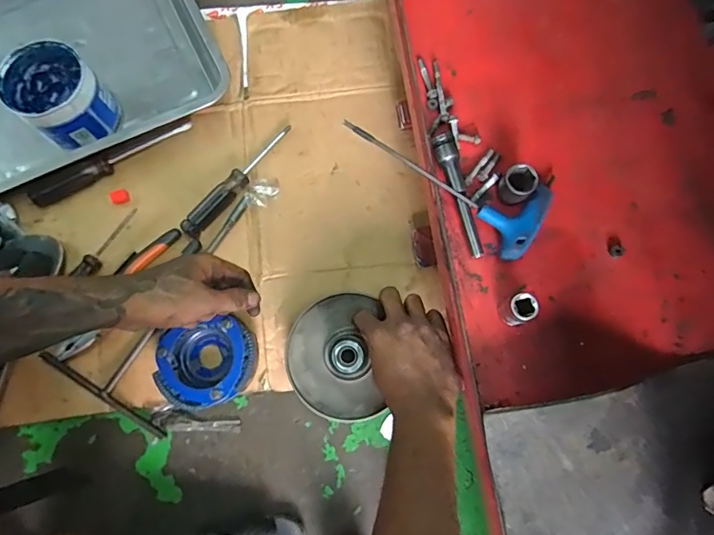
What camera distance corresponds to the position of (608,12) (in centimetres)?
49.2

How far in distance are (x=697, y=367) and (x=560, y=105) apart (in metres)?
0.277

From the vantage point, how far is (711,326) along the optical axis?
42.5 centimetres

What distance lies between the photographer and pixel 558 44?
1.609ft

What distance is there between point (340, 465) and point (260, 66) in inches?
20.67

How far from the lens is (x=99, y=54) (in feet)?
2.123

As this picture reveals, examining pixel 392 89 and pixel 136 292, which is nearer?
pixel 136 292

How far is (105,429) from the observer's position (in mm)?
561

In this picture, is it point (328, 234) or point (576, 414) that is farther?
point (328, 234)

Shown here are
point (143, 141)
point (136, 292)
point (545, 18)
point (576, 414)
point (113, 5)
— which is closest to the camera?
point (576, 414)

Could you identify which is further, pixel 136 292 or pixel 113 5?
pixel 113 5

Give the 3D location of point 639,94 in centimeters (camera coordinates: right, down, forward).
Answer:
(28.5, -17.5, 47.3)

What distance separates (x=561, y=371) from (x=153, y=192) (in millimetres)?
519

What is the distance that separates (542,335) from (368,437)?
240mm

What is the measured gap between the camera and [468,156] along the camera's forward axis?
0.462 m

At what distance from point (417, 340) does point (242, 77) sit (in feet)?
1.440

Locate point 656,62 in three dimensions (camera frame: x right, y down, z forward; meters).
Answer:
(0.303, -0.208, 0.475)

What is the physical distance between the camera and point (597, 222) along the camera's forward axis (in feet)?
1.464

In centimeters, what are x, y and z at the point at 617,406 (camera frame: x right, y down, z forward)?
(20.5, 10.9, 36.8)

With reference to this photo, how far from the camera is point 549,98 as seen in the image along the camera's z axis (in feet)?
1.564

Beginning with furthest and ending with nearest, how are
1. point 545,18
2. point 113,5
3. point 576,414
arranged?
point 113,5, point 545,18, point 576,414

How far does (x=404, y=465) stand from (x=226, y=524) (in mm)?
253

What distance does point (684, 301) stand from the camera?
43.1 centimetres
